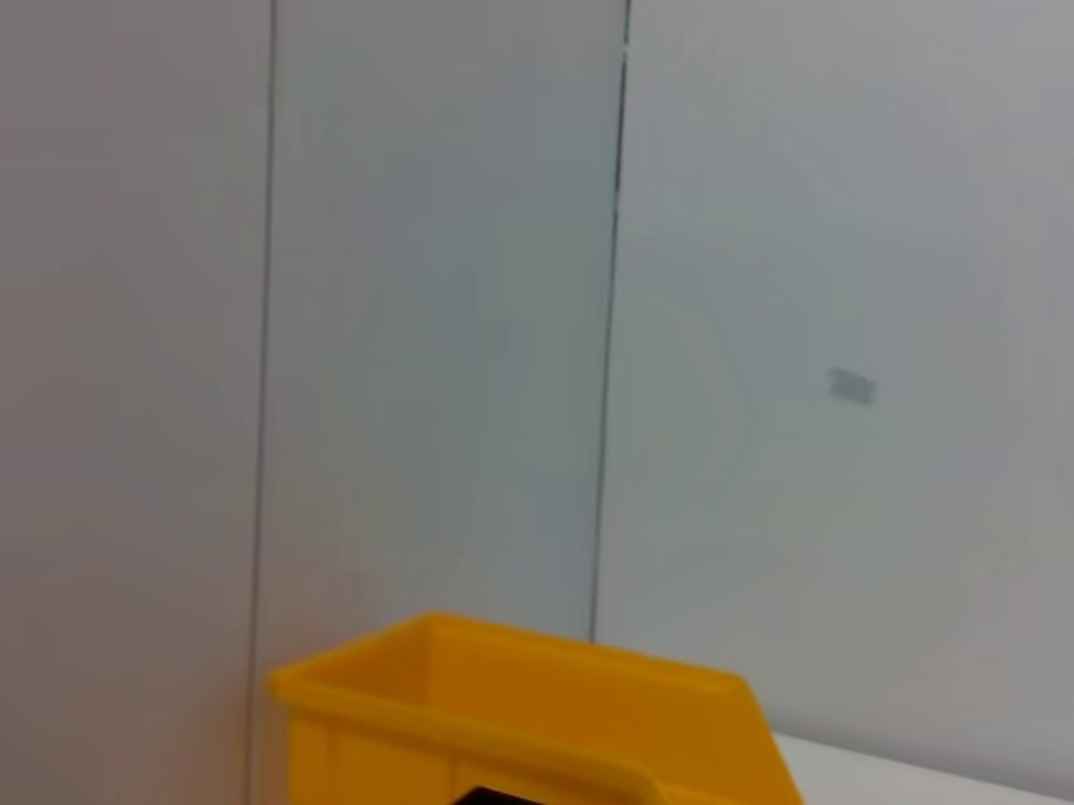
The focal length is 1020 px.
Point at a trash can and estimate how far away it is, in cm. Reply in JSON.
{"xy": [505, 706], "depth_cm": 53.1}
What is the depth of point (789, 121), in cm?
74.5
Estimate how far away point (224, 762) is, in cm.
47.9
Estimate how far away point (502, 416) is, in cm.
67.9
